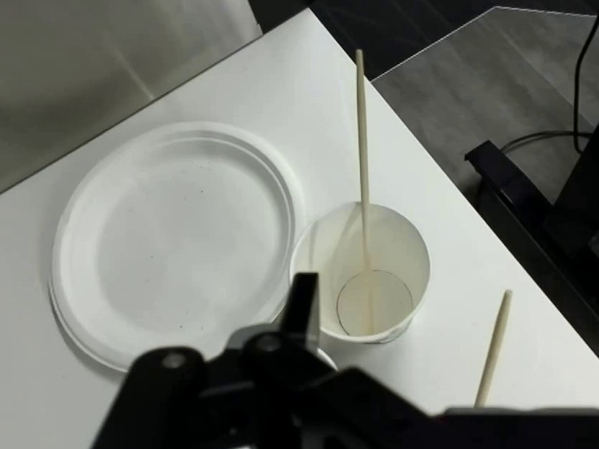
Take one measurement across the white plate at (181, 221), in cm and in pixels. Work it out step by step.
Physical span ~ 21.7 cm
Edges: (53, 261), (301, 224)
Apparent span = sqrt((301 - 53)**2 + (261 - 224)**2) = 251 px
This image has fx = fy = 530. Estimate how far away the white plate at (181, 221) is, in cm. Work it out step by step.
Depth = focal length * physical span / apparent span = 530 * 21.7 / 251 = 45.8 cm
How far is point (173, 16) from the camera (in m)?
0.46
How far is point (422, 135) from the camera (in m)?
1.46
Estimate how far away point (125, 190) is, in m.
0.48
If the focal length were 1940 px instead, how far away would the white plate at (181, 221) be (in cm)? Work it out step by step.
Depth = focal length * physical span / apparent span = 1940 * 21.7 / 251 = 167.7 cm
